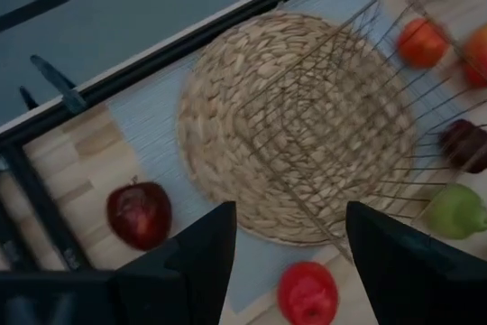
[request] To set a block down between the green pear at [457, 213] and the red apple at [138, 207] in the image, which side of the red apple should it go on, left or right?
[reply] Right.
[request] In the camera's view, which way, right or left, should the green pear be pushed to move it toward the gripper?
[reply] Left.
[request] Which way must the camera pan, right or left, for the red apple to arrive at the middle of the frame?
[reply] Left.
